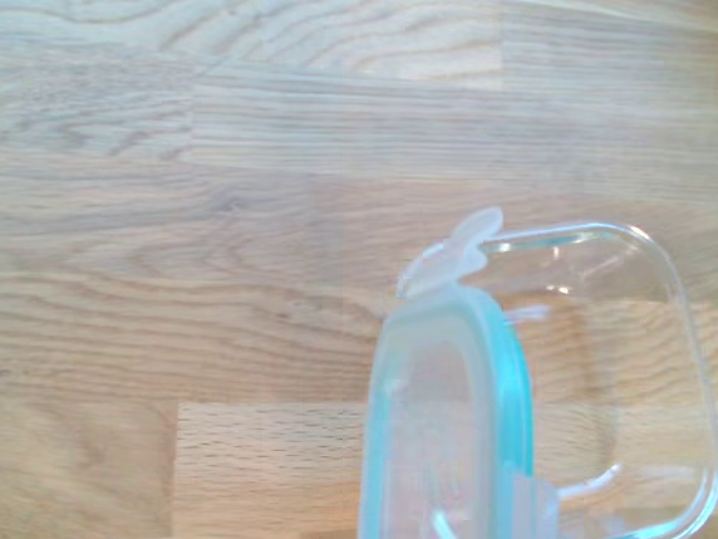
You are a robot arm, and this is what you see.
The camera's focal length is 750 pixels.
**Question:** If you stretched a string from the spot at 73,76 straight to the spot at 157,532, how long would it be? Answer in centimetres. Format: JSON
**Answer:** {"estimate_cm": 18.7}

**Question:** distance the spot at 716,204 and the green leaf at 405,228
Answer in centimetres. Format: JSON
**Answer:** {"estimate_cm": null}

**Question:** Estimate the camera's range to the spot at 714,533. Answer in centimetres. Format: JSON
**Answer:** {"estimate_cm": 35.7}

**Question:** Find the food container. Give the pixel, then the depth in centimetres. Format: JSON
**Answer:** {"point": [625, 380], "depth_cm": 35.9}

